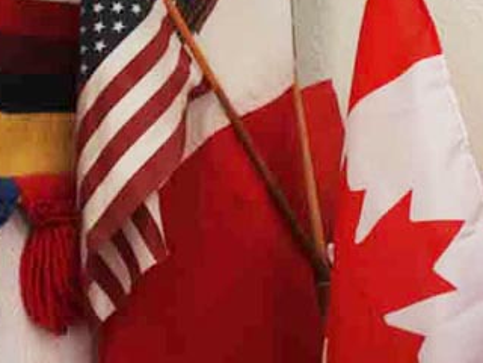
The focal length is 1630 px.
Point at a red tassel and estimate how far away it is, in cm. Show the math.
Location: (52, 253)
Opposite edges: (46, 174), (56, 333)
Size in pixels = √((56 - 46)² + (333 - 174)²) = 159 px
Real size ≈ 10.5 cm
Distance = focal length × real size / size in pixels = 1630 × 10.5 / 159 = 107.6 cm
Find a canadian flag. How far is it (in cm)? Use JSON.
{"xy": [417, 350], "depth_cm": 99.3}
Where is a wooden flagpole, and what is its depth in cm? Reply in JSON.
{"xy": [218, 86], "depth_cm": 111.2}
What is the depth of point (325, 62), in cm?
127.5
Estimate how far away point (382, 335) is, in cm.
100.2
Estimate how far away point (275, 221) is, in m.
1.106
